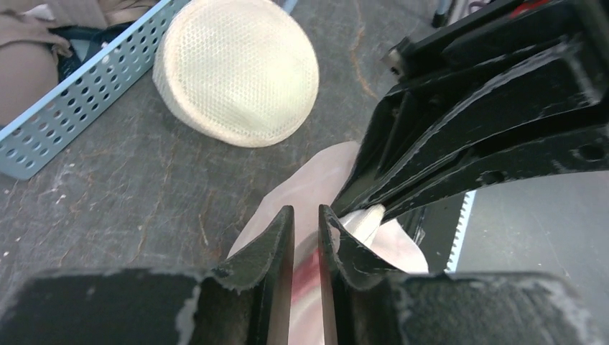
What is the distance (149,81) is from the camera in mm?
348

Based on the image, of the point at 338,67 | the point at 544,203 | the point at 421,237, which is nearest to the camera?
the point at 421,237

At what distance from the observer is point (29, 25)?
276 millimetres

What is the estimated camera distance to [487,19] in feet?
0.396

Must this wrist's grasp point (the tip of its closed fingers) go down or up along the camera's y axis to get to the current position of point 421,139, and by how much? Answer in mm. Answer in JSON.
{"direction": "up", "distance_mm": 33}

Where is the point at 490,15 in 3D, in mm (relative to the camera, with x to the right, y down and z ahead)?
(70, -61, 119)

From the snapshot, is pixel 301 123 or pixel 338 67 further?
pixel 338 67

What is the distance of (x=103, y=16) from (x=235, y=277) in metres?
0.352

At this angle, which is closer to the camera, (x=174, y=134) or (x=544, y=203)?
(x=174, y=134)

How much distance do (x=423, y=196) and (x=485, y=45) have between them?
66 mm

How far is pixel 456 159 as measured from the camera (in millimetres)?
132

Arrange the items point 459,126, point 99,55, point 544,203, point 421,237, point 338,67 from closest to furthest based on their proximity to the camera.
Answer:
point 459,126, point 99,55, point 421,237, point 338,67, point 544,203

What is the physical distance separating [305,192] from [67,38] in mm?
307

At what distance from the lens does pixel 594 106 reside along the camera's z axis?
10.1cm

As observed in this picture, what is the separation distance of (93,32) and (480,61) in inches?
14.27

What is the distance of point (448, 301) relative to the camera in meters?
0.031

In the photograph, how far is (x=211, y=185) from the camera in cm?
33.4

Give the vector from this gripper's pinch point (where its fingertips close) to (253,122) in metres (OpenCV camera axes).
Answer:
(-0.058, -0.072, 0.179)

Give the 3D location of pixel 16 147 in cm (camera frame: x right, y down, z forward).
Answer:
(-23.1, -2.0, 24.2)

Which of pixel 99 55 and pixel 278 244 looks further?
pixel 99 55

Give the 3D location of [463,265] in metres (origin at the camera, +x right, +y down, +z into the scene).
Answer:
(0.199, 0.119, 0.398)

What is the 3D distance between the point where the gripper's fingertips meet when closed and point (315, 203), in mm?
41

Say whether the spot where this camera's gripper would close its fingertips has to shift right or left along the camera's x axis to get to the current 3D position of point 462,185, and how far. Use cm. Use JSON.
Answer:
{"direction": "right", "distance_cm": 6.9}

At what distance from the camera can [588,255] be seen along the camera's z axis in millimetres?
470

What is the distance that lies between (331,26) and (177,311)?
483 millimetres

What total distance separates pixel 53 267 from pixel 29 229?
0.040 metres

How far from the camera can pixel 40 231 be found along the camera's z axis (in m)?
0.277
